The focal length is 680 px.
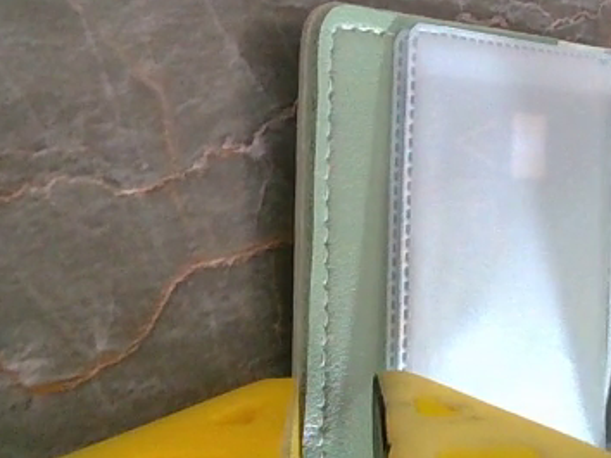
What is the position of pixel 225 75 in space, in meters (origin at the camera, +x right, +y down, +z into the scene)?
(-0.011, -0.021, 0.093)

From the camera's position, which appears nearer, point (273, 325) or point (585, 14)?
point (273, 325)

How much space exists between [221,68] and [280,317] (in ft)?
0.12

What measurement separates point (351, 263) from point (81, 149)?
1.53 inches

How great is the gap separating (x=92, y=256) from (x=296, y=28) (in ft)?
0.14

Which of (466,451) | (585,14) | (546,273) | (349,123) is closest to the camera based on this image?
(466,451)

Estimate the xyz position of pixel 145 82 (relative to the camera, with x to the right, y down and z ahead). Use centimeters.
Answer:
(-2.0, -1.9, 8.7)

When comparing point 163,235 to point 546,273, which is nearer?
point 163,235

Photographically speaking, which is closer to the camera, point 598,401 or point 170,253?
point 170,253

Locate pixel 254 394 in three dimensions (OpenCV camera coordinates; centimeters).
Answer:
(-0.6, 2.0, 8.7)

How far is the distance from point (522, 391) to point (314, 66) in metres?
0.07

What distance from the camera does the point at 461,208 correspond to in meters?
0.10

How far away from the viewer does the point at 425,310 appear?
10.3 cm

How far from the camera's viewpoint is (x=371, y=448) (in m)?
0.10

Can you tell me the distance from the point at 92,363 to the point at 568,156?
0.09 metres

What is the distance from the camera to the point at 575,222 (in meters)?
0.12

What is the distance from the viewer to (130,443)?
0.08 m

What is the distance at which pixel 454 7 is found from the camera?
117 mm

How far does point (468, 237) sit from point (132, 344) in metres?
0.05

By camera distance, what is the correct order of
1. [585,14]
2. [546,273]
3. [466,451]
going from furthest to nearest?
[585,14] → [546,273] → [466,451]

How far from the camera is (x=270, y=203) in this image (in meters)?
0.10

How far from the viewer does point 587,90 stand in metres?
0.12

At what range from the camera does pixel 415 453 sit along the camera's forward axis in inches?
2.79
